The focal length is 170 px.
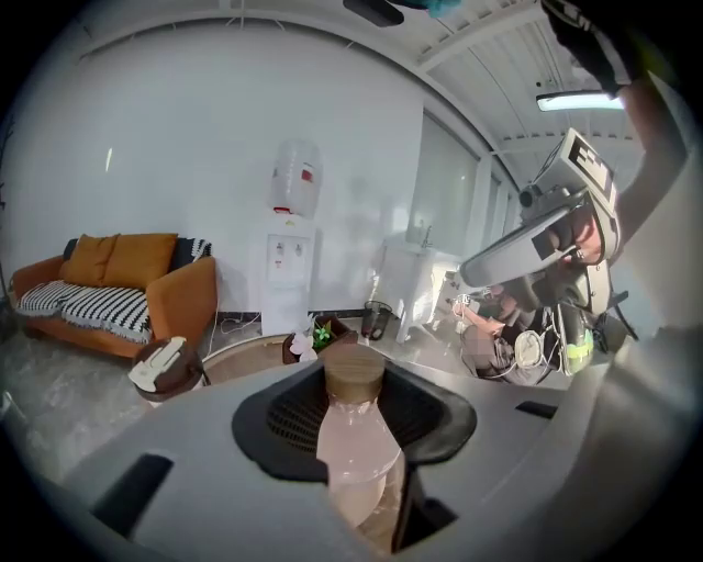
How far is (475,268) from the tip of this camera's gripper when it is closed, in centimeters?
11.3

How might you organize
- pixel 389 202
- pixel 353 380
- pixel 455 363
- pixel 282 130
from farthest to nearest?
pixel 389 202 → pixel 455 363 → pixel 282 130 → pixel 353 380

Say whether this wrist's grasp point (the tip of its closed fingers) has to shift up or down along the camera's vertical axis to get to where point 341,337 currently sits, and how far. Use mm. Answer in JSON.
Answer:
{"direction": "down", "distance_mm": 79}

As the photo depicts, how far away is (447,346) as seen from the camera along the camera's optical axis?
134.5cm

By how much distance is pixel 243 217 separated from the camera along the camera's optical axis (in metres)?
0.974

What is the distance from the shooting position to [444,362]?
1141mm

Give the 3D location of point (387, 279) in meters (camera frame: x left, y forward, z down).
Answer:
(-0.333, 1.507, 0.015)

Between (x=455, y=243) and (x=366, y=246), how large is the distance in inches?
66.12

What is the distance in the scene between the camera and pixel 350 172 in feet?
3.905

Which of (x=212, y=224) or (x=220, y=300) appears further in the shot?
(x=220, y=300)

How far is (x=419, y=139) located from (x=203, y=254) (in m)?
2.157

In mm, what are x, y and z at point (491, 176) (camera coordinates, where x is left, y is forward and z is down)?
(-2730, 2326, -1984)

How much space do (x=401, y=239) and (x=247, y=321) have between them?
5.154 feet

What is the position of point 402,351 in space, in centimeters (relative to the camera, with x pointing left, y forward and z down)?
(-41.1, 122.5, 59.5)

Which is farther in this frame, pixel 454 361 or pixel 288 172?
pixel 454 361

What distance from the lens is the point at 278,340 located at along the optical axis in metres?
0.465

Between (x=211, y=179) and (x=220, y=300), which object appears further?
(x=220, y=300)

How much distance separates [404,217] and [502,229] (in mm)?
2860

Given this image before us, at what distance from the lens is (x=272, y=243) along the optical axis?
848mm

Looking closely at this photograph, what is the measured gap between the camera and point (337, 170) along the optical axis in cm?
114.4

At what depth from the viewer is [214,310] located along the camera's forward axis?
3.151 ft

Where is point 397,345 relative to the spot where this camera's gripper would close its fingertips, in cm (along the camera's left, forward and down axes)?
(-37.5, 118.8, 51.3)

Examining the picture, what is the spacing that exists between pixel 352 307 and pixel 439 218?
1.621 m

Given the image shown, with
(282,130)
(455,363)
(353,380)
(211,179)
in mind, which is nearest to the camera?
(353,380)

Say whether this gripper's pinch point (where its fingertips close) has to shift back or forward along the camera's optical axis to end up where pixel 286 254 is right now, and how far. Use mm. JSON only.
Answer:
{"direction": "forward", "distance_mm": 790}

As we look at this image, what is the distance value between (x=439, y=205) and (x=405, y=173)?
793 mm

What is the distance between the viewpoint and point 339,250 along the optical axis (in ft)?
4.430
